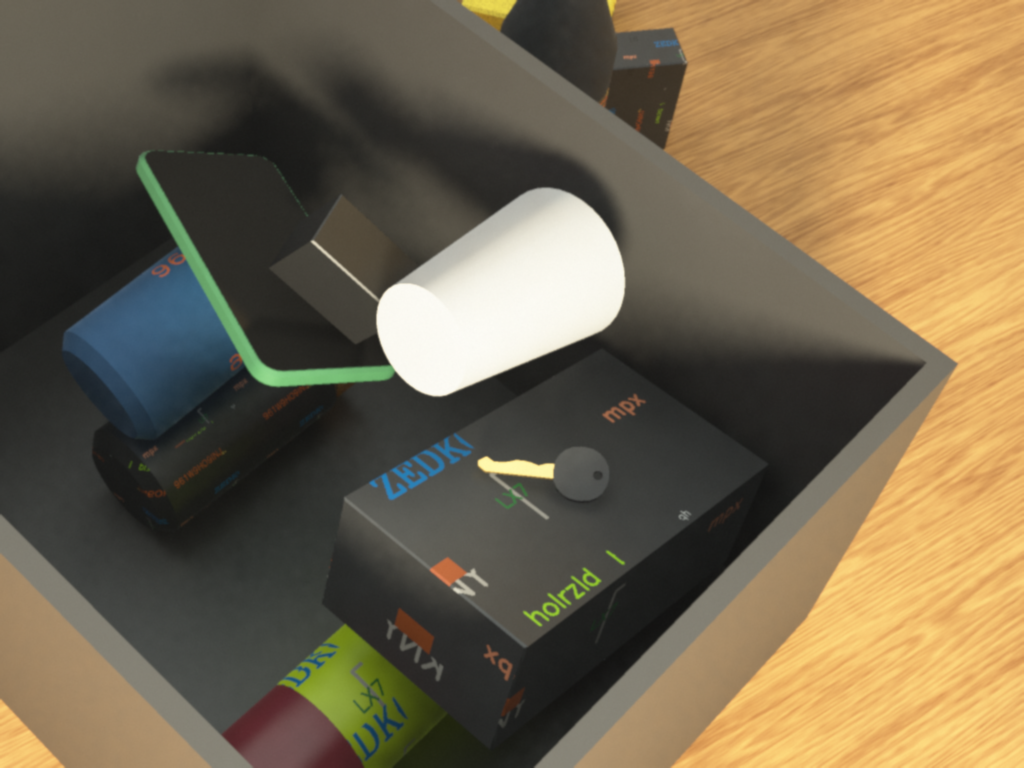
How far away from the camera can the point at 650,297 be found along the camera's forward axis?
67.9 centimetres

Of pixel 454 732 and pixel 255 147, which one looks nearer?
pixel 454 732

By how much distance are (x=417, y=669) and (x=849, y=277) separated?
403 millimetres

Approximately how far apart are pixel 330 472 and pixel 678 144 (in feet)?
1.03

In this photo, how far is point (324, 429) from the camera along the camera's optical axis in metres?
0.79

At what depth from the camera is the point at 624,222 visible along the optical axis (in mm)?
660

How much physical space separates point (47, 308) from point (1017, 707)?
52.9 cm

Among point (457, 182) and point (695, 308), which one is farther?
point (457, 182)

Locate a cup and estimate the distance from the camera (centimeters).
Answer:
(503, 294), 58.9 centimeters

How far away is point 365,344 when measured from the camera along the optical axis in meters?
0.64

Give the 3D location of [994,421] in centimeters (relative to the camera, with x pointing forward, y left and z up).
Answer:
(84.2, -26.4, -2.1)

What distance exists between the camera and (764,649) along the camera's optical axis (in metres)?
0.70

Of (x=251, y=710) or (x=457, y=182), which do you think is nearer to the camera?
(x=251, y=710)

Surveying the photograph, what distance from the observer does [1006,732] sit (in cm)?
73.8

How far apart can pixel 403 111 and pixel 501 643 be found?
0.919 ft

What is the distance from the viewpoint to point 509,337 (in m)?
0.59

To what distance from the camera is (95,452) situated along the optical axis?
725 millimetres

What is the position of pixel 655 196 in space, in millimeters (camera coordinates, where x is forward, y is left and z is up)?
(635, -59, 77)

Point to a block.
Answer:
(342, 266)
